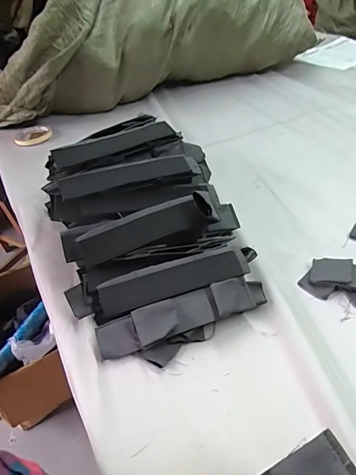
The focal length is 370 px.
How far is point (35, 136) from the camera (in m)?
0.92
